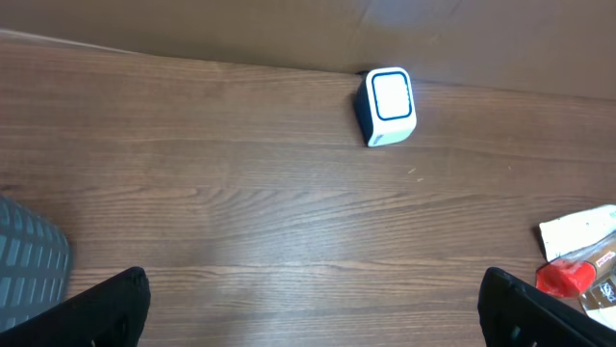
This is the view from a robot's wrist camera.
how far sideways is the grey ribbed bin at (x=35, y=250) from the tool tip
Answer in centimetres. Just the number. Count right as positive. -30.3
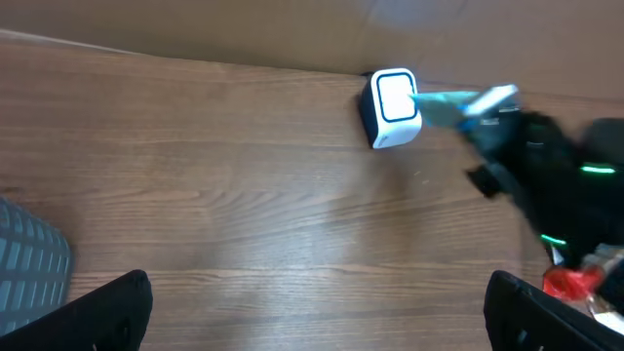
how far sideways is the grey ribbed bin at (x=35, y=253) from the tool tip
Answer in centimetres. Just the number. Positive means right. -30.3
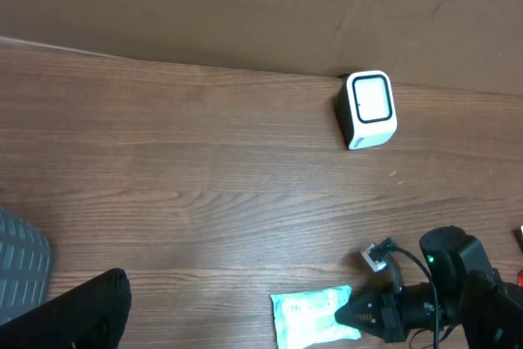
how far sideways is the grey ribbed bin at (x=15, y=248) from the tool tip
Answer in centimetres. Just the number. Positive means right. -30.3
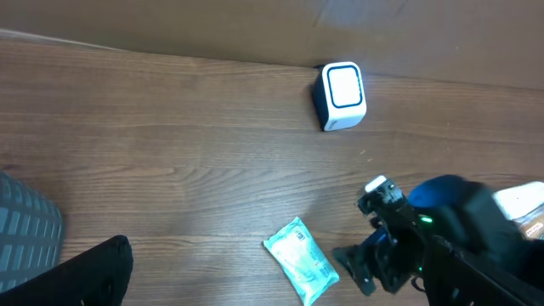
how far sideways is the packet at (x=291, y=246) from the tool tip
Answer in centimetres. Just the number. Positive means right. 3.3
